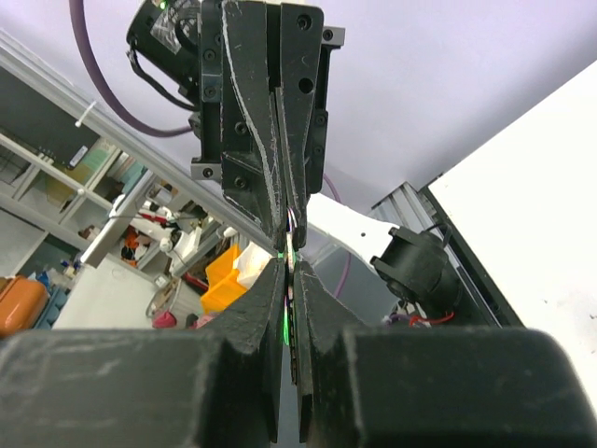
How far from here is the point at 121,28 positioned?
548mm

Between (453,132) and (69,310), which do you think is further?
(69,310)

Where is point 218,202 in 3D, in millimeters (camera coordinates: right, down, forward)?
(-154, -41, 731)

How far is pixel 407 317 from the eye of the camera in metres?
0.570

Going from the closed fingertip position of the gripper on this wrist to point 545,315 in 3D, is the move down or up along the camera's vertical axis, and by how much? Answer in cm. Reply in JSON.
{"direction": "down", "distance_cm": 9.4}

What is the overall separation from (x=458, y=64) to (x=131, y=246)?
2.773m

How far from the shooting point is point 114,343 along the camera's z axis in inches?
1.28

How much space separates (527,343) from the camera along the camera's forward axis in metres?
0.033

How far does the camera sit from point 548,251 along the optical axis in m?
0.477

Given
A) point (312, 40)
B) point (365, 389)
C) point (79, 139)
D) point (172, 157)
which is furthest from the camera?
point (79, 139)

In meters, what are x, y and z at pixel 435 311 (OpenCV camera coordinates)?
(0.195, 0.124, 0.514)

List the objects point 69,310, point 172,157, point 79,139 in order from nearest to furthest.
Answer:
point 172,157 → point 79,139 → point 69,310

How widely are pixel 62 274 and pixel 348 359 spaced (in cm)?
303.8

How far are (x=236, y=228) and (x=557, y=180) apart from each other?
567mm

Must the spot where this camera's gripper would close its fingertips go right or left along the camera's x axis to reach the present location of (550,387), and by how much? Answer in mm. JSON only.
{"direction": "right", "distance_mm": 24}

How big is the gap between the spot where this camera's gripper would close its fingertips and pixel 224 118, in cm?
9.2

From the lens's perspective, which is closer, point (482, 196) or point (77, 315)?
point (482, 196)

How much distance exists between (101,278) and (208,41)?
285.7 centimetres

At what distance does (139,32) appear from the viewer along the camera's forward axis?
244 mm

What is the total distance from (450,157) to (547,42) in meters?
0.242

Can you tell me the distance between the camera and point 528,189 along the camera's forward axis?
0.552m

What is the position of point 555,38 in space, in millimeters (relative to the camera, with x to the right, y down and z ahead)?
(439, -312, 616)

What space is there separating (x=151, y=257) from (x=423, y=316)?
2.626 m

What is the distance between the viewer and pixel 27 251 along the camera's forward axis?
2602mm

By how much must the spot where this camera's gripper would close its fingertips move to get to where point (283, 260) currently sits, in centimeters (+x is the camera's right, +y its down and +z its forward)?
(-0.2, -0.4, -0.6)

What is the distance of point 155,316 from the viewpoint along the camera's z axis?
266.0cm

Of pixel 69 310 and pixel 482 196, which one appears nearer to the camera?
pixel 482 196
